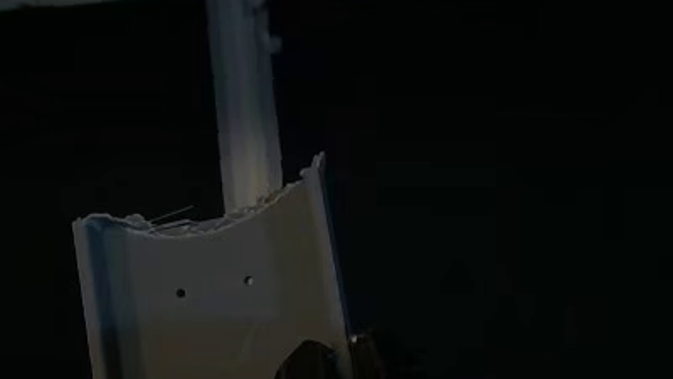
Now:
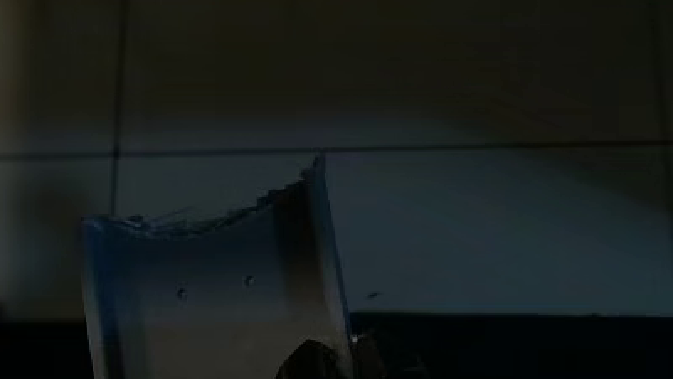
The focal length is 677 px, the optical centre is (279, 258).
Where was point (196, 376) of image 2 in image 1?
moved
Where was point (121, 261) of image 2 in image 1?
moved
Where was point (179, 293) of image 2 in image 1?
moved
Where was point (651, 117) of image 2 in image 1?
out of view
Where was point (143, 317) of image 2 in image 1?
moved
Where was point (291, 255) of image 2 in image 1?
moved
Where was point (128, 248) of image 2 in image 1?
moved
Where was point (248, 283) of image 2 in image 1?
moved
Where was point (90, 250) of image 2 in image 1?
moved
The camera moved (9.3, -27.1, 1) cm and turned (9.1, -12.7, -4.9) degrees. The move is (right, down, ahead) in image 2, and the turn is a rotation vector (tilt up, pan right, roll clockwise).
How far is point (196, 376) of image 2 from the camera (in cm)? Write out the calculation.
Match in image 1: it moved, so can't triangulate
Estimated depth ≈ 13.5 cm
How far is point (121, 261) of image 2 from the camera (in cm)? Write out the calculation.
Match in image 1: it moved, so can't triangulate
Estimated depth ≈ 15.1 cm
